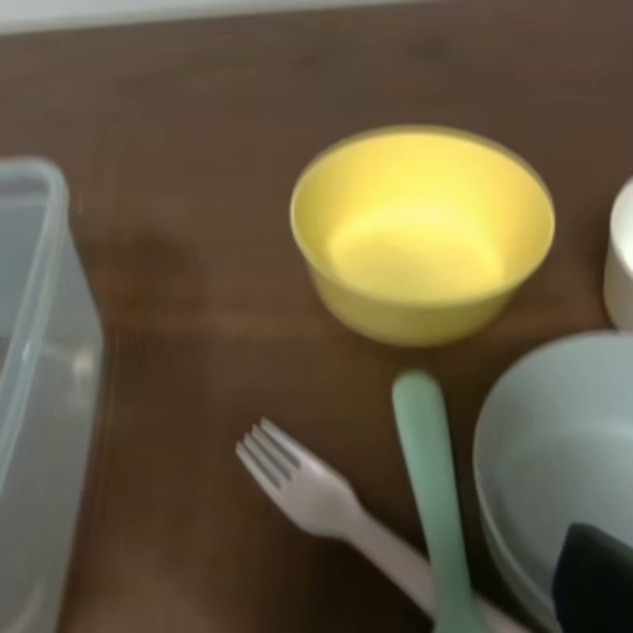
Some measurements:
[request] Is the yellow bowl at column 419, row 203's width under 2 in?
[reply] no
